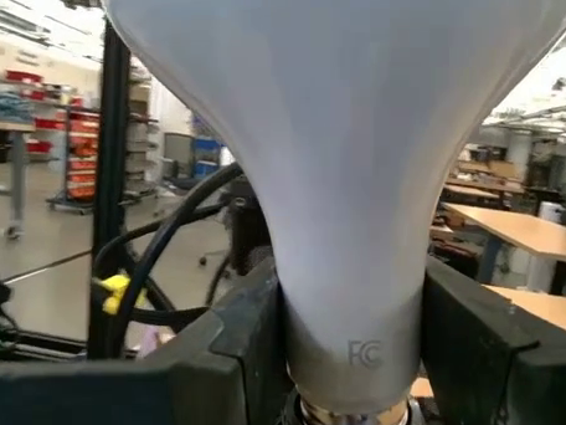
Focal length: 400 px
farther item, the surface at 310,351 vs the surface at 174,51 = surface at 310,351
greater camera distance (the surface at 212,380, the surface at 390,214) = surface at 390,214
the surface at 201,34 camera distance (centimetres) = 6.1
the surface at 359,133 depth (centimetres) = 6.4
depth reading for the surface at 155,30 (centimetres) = 6.3
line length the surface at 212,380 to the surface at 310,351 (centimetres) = 4.3
